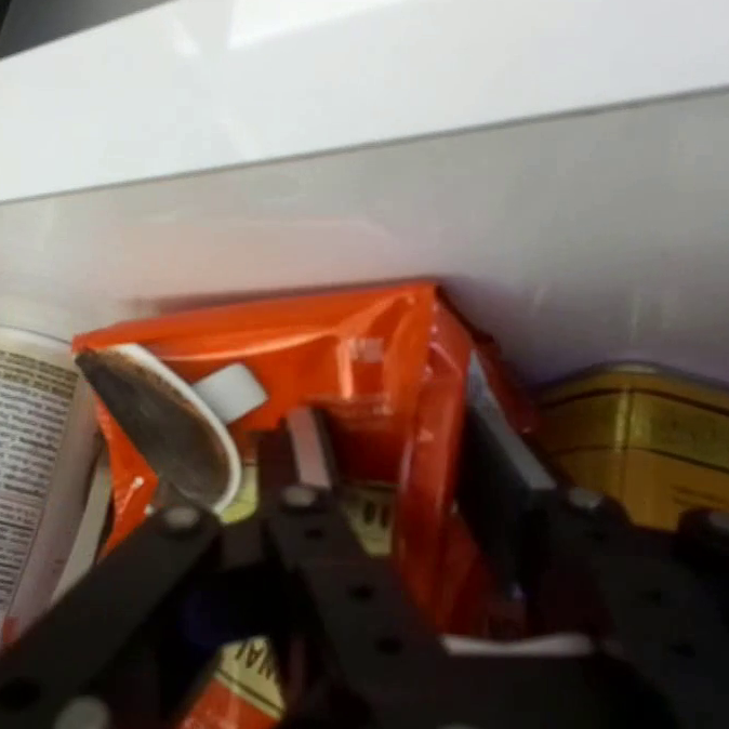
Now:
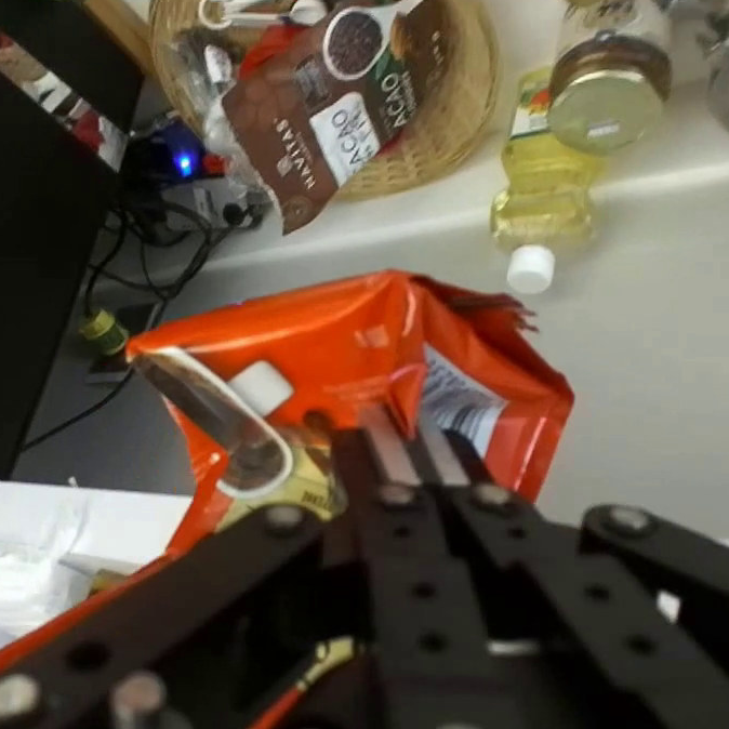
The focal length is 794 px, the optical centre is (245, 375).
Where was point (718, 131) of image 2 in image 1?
out of view
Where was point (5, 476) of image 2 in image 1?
out of view
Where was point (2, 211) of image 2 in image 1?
out of view
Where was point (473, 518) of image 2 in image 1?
on the gripper
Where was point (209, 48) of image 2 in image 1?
out of view
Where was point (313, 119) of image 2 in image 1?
out of view
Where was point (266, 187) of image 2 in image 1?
out of view
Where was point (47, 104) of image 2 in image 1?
out of view
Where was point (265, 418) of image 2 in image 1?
moved
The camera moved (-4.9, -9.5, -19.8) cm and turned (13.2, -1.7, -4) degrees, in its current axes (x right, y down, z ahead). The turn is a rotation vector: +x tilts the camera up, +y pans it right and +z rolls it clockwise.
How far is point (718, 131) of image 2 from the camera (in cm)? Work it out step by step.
In image 1: out of view, so can't triangulate
Depth by eye ≈ 59.1 cm
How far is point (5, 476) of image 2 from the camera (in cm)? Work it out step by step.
In image 1: out of view, so can't triangulate
Depth by eye ≈ 60.5 cm
